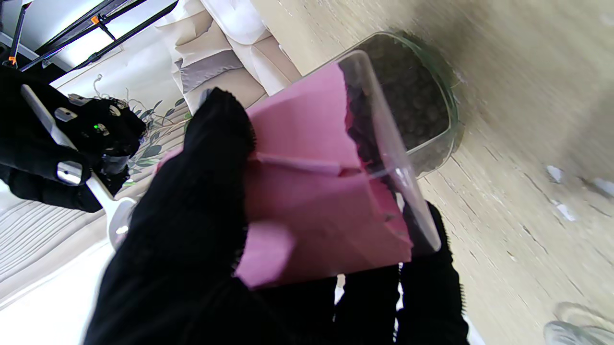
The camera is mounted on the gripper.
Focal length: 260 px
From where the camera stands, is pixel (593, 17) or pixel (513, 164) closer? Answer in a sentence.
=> Pixel (593, 17) is the nearer one.
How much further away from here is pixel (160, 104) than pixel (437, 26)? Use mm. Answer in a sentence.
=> Pixel (160, 104) is 615 millimeters farther back.
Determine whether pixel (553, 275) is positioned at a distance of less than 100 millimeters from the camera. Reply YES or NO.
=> NO
